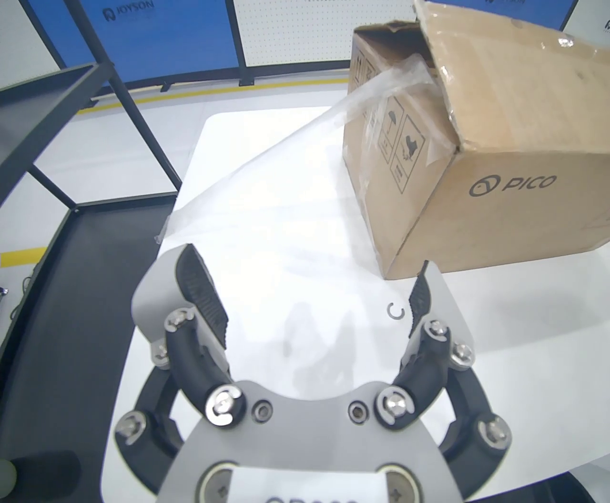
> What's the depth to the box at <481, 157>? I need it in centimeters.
Roughly 12.0 centimeters from the viewpoint.
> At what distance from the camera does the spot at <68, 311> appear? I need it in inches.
I'd say 19.1 inches.
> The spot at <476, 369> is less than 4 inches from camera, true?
No
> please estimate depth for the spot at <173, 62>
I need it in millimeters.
Looks like 1813 millimeters.
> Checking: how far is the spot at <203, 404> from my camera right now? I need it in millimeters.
Looks like 60 millimeters.
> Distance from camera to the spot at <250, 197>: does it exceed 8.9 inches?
Yes
